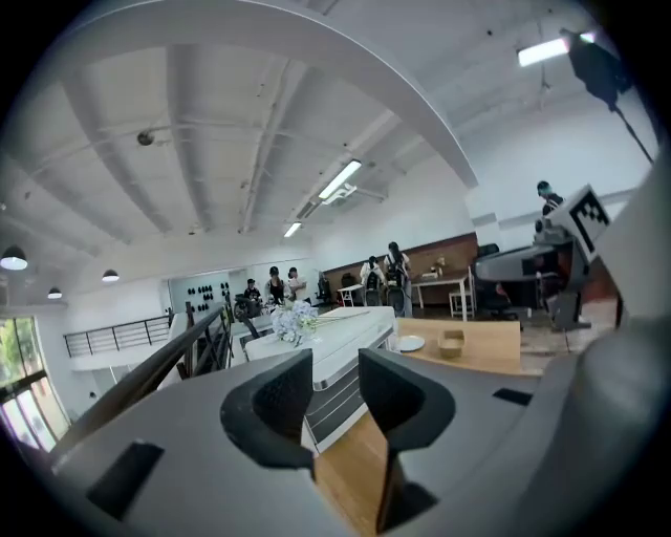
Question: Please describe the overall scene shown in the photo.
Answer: A robot gripper with dark jaws is positioned above a wooden table in a spacious white room with a high, beamed ceiling. Several people are present in the background among tables and equipment. Ceiling lights are on, and daylight enters through large windows on the left.

Question: Tell me how far into the scene the spot at (350, 340) sits, measured from the camera. A rough figure will do.
Answer: about 0.4m

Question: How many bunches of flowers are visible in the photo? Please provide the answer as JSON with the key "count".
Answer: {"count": 1}

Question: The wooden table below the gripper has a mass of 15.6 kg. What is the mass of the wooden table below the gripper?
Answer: The wooden table has a mass of 15.6 kg.

Question: the depth at the point at (361, 219)? A rough figure will do.
Answer: about 4.4m

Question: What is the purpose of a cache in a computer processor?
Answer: A cache stores frequently used data close to the processor so that it can be accessed more quickly than from main memory.

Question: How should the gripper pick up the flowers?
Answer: Gently, by the stems.

